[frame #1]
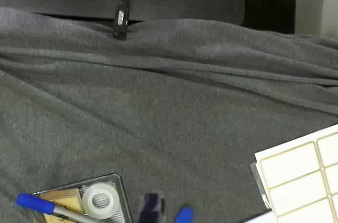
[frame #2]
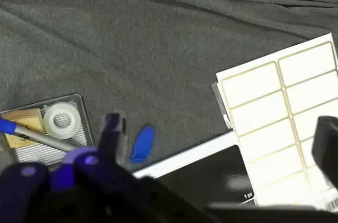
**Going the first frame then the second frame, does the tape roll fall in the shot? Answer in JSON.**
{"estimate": "no"}

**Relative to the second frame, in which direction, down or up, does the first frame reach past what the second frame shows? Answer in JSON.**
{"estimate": "up"}

